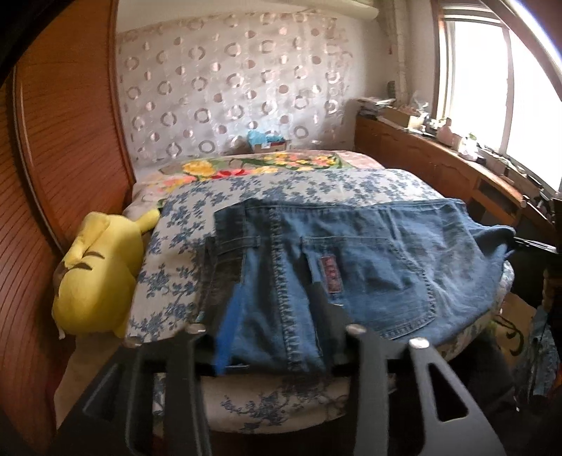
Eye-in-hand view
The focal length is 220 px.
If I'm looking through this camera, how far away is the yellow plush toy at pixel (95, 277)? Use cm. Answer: ~32.5 centimeters
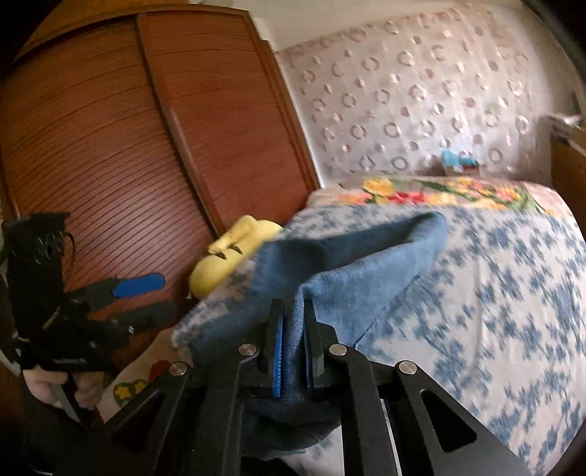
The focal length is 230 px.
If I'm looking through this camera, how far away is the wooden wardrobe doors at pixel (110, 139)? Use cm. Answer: ~53.1 centimeters
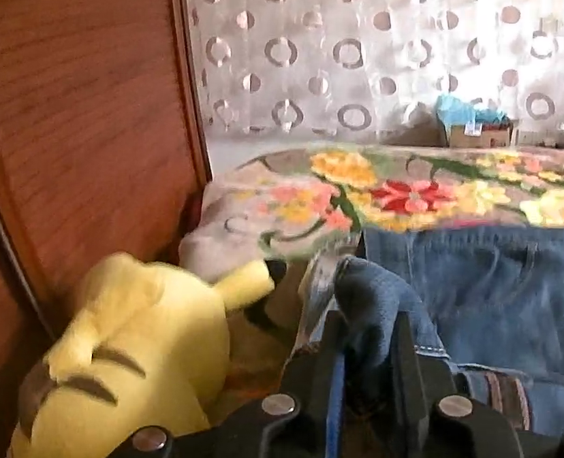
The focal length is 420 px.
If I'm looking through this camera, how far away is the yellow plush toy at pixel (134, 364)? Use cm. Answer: ~41.9 centimeters
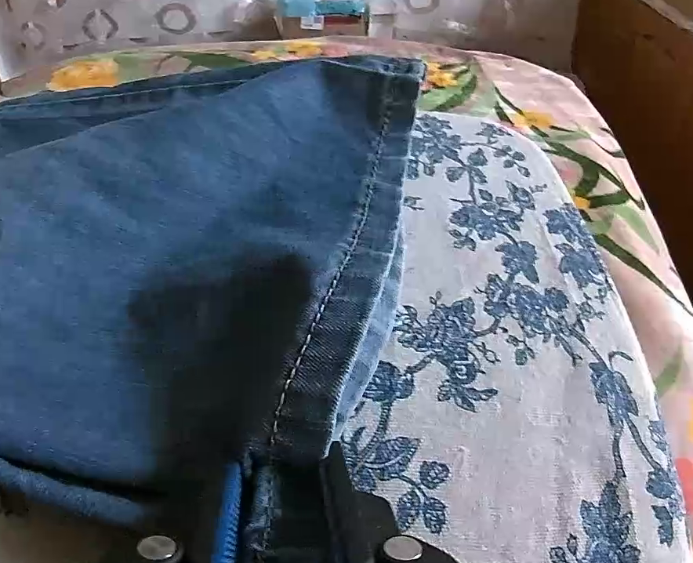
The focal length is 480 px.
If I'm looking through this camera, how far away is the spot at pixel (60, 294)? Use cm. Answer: ~13.5 centimeters
